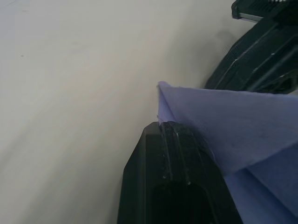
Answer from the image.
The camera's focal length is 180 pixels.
A string stretched from pixel [80, 133] to the paper seen at [233, 135] would measure 8 centimeters.
The depth of pixel [291, 32] is 9 centimeters.
The paper seen at [233, 135] is at a depth of 7 centimeters.
